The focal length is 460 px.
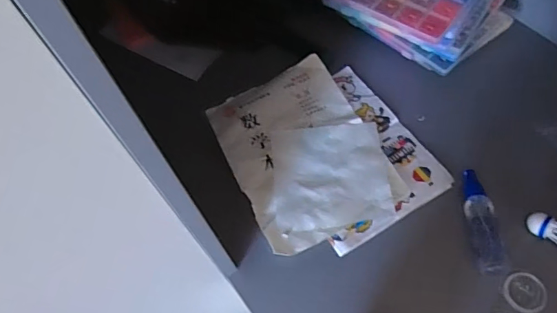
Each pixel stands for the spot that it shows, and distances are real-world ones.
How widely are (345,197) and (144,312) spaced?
1.246ft

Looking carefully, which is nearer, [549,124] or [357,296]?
[357,296]

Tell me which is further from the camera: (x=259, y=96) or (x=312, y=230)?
(x=259, y=96)

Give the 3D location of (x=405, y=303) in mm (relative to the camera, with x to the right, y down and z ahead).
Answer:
(139, 160, 490)

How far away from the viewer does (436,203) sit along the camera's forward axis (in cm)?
53.5

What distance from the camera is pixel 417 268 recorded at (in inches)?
19.79

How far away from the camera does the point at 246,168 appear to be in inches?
23.16

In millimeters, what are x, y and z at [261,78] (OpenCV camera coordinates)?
(-24, -123, 718)

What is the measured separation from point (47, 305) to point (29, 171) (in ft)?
0.611

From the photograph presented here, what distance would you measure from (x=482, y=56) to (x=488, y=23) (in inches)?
2.44

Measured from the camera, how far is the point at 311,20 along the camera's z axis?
70.7 cm

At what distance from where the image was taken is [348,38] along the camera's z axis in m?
0.690

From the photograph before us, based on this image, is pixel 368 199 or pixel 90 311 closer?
pixel 368 199

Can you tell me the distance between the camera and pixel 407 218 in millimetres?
529

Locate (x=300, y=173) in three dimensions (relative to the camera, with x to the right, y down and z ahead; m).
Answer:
(0.029, 0.022, 0.581)

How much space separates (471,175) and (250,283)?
29.0cm

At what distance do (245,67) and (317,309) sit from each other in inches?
15.23

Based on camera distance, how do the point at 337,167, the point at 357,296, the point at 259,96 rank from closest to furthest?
1. the point at 357,296
2. the point at 337,167
3. the point at 259,96

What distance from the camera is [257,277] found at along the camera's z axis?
1.697 feet

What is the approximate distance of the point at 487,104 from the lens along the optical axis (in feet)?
2.060

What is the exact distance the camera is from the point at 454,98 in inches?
24.99

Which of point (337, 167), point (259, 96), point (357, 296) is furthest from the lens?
point (259, 96)

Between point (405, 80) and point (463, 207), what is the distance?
216mm
